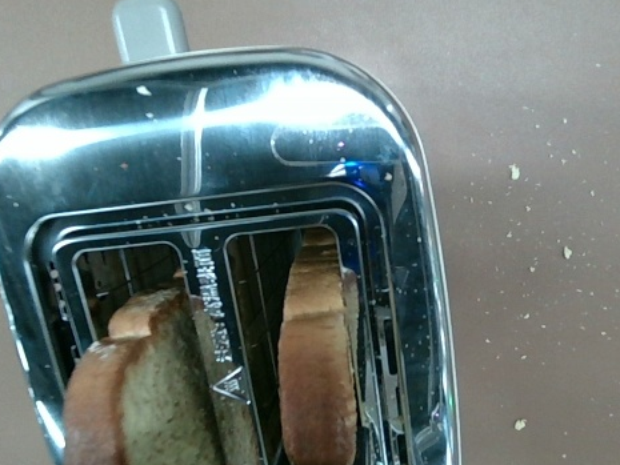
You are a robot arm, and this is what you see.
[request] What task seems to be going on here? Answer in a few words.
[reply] Toasting bread.
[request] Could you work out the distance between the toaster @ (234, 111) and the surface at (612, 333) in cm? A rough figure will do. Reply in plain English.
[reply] About 31 cm.
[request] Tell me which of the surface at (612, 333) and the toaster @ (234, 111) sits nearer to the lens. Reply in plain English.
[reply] Should be the toaster @ (234, 111).
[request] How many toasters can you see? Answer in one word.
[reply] One
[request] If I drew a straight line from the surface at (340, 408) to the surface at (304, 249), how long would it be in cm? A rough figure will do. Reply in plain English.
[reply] Around 7 cm, point to point.
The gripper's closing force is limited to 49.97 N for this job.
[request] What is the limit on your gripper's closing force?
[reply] My gripper's closing force is limited to 49.97 N.
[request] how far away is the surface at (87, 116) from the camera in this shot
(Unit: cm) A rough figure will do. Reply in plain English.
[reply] It's 16 cm away.
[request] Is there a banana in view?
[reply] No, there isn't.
